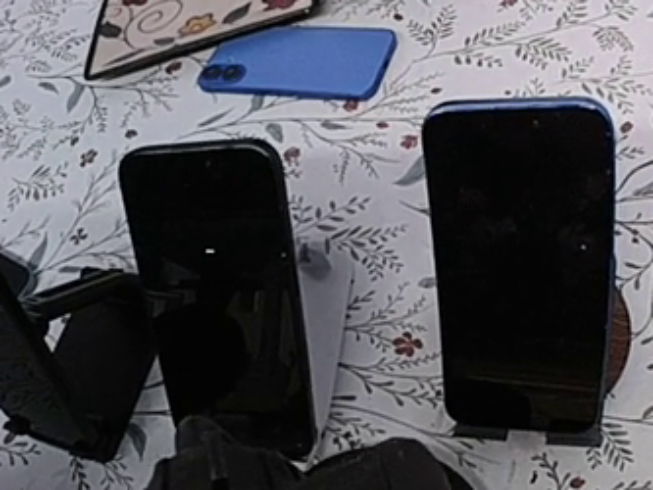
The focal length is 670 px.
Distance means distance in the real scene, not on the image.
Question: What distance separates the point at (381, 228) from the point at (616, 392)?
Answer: 16.0cm

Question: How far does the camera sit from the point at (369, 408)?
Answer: 32.3cm

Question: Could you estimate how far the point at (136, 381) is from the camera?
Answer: 36.2cm

